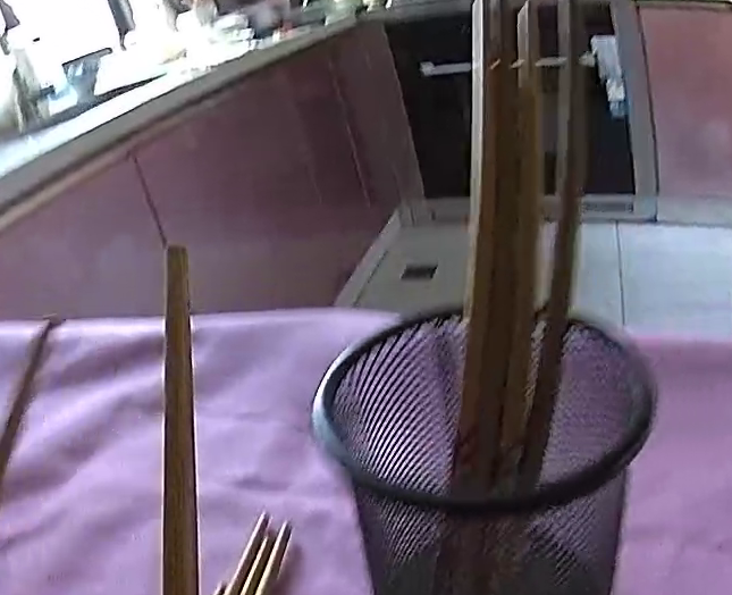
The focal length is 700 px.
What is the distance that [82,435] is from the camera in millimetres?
351

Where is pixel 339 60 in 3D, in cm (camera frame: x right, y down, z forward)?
(-4.5, -73.2, 207.7)

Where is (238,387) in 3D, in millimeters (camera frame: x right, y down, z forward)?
(-67, 48, 362)

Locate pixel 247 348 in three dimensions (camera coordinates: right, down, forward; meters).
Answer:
(-0.066, 0.028, 0.386)

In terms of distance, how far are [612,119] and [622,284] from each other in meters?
0.577

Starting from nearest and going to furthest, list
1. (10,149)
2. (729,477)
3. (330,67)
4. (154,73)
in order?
(729,477)
(10,149)
(154,73)
(330,67)

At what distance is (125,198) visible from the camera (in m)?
1.055

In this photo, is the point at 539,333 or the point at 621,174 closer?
the point at 539,333

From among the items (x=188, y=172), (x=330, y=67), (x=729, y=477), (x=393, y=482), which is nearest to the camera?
(x=393, y=482)

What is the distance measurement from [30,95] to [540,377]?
159.6 cm

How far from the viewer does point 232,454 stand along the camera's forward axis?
31.8 centimetres

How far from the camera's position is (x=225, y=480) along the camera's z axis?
11.88 inches

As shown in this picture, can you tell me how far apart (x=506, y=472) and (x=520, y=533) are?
49 mm

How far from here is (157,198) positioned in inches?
44.81

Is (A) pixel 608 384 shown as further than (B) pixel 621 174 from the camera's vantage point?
No

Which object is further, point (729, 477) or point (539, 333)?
point (729, 477)

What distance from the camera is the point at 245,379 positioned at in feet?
1.201

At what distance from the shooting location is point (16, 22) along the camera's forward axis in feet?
4.074

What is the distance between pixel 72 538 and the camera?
0.279 m

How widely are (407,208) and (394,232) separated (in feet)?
0.389

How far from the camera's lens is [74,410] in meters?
0.376

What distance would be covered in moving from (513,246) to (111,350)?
30.1 centimetres

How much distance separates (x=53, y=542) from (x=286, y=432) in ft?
0.399
